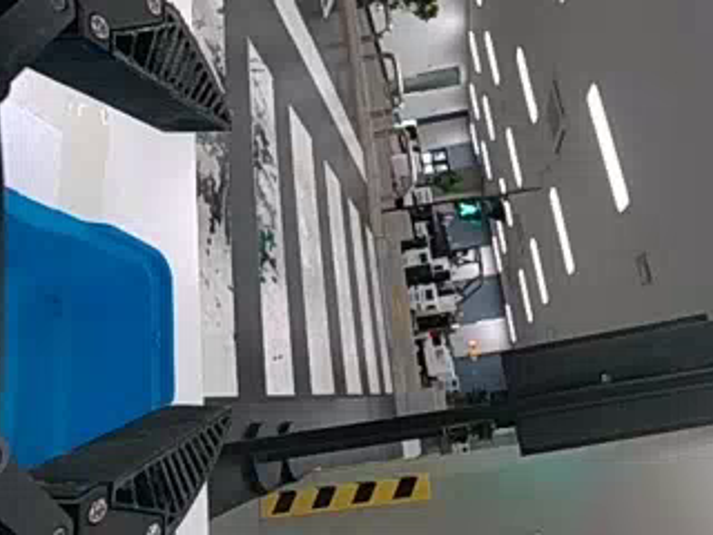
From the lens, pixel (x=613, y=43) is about 361 cm away.
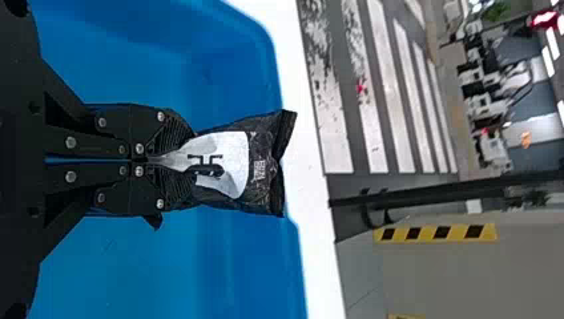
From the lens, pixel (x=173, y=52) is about 28 cm away.
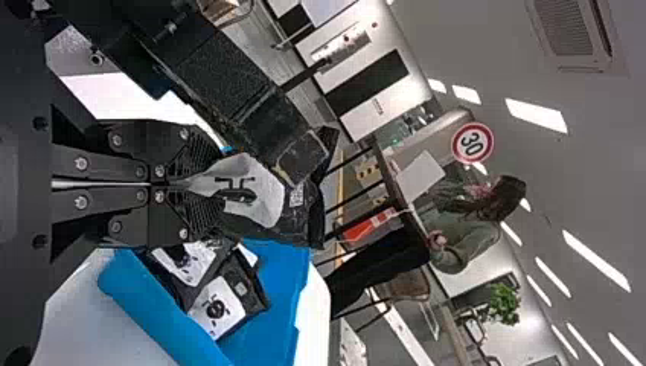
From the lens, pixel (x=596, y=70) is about 255 cm away.
